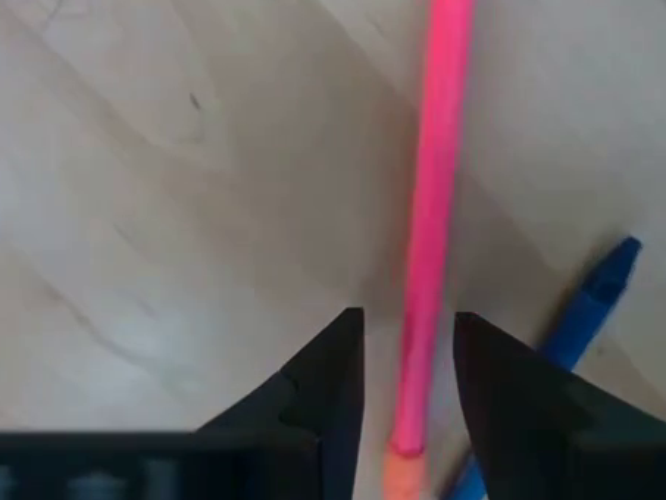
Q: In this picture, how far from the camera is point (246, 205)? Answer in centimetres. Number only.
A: 11.0
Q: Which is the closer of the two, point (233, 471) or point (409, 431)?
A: point (233, 471)
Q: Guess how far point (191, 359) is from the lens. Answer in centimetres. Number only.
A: 12.9
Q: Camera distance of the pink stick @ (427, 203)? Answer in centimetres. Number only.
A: 9.7
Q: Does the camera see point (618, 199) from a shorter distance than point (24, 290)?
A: Yes
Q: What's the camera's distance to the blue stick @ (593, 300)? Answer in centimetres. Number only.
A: 9.9
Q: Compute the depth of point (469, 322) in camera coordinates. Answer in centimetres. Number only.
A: 9.4
